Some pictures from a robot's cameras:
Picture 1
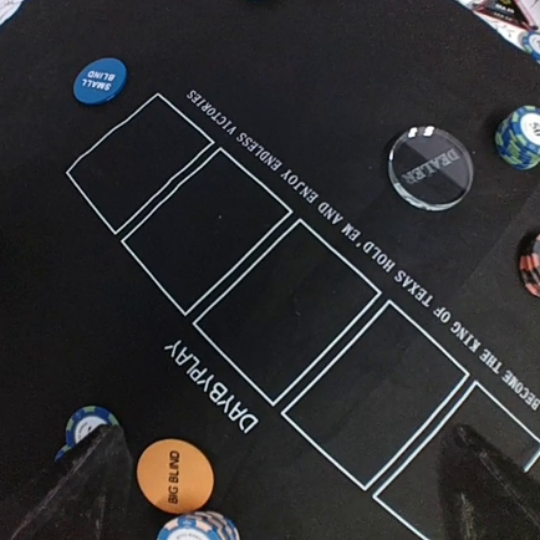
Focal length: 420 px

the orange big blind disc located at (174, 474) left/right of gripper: left
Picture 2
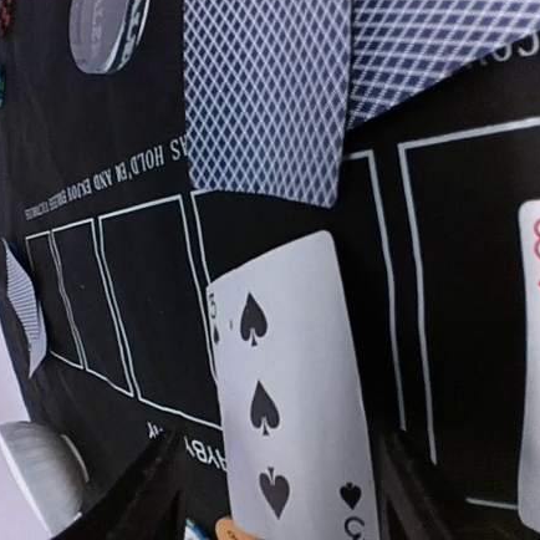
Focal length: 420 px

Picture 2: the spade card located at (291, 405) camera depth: 11 cm
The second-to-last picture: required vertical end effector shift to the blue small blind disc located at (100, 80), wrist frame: up: 7 cm
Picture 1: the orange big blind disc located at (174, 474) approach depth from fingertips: 8 cm
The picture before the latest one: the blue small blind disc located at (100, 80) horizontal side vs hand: left
